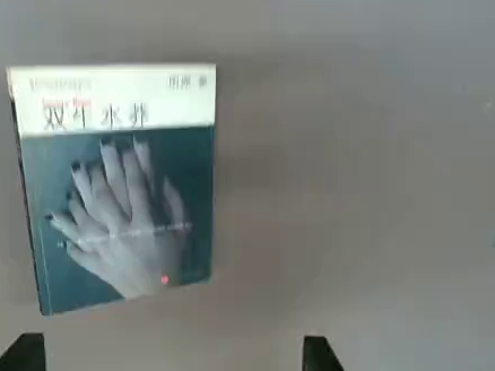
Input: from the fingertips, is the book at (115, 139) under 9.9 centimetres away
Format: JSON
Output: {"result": false}
